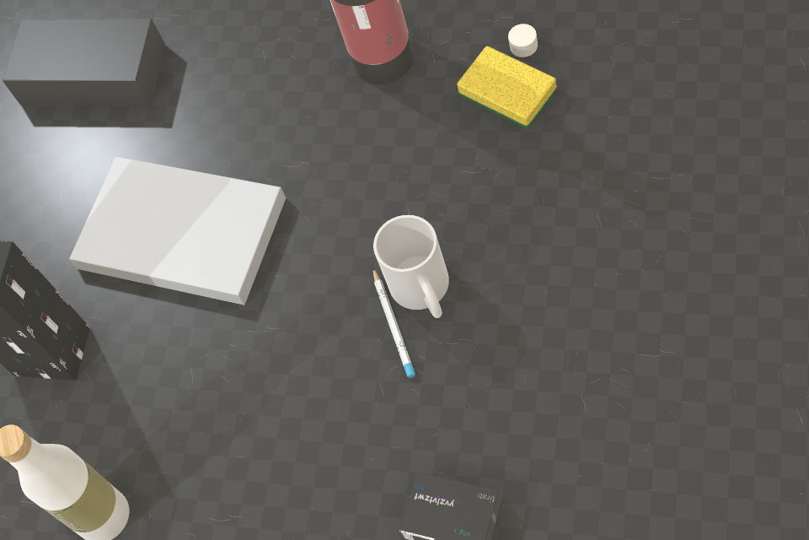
The range from the camera to the box at (x=179, y=229) is 152 centimetres.
The depth of the pencil at (x=393, y=326) is 143 centimetres.
Weighing the bottle at (x=65, y=485) against the mug at (x=409, y=251) for camera distance, the nearer is the bottle.
The surface at (x=349, y=489) sits 137 centimetres from the camera.
